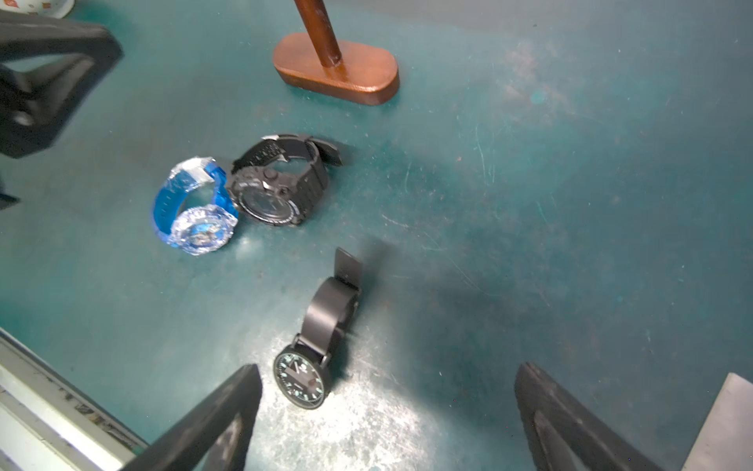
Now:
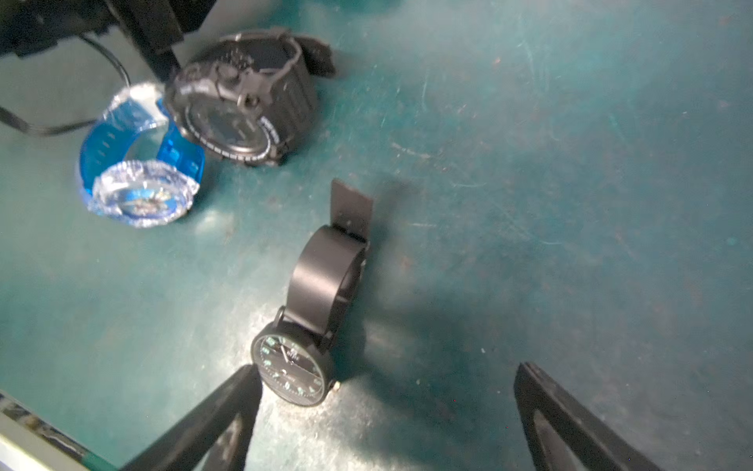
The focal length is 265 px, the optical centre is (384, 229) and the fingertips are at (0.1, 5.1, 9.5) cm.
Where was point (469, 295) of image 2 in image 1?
[432, 331]
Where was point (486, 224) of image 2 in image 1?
[446, 278]
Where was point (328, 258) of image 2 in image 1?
[331, 300]
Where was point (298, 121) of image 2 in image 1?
[313, 198]
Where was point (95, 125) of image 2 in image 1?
[160, 189]
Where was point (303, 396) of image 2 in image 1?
[308, 401]
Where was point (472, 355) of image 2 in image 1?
[433, 376]
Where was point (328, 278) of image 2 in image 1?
[330, 314]
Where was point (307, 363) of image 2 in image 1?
[312, 375]
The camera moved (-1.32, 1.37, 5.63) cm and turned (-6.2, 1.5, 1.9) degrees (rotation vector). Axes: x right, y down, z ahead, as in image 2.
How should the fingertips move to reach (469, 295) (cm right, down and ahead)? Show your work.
Same point in image 1: (432, 331)
Lens distortion: small
With the camera's turn undone = (432, 331) rotated by (6.2, -1.5, -1.9) degrees = (426, 297)
Shift in x = 426 − 469 = -43 px
Pixels from centre = 426 − 384 = 42 px
Depth = (focal length × move right − pixels from centre × move ahead) ÷ shift = (265 × (-1.32) − 42 × 5.63) ÷ (-43) = (-349.8 − 236.46) ÷ (-43) = -586.26 ÷ (-43) = 13.6 cm
Right of the camera ≈ 4.3 cm
Down from the camera ≈ 3.2 cm
Offset = (right, down, depth) − fingertips = (4.3, 3.2, 13.6) − (0.1, 5.1, 9.5) = (4.2, -1.9, 4.1) cm
Would closing now pinch that exact spot? no
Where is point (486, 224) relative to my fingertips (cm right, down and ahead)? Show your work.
Same point in image 1: (446, 278)
Lens distortion: small
With the camera's turn undone = (446, 278) rotated by (6.2, -1.5, -1.9) degrees = (439, 247)
Shift in x = 439 − 486 = -47 px
Pixels from centre = 439 − 384 = 55 px
Depth = (focal length × move right − pixels from centre × move ahead) ÷ shift = (265 × (-1.32) − 55 × 5.63) ÷ (-47) = (-349.8 − 309.65) ÷ (-47) = -659.45 ÷ (-47) = 14.0 cm
Right of the camera = (x − centre x) × depth ÷ focal length = (486 − 384) × 14.0 ÷ 265 = 5.4 cm
Down from the camera = (y − centre y) × depth ÷ focal length = (224 − 229) × 14.0 ÷ 265 = -0.3 cm
Offset = (right, down, depth) − fingertips = (5.4, -0.3, 14.0) − (0.1, 5.1, 9.5) = (5.3, -5.4, 4.5) cm
Would closing now pinch that exact spot? no
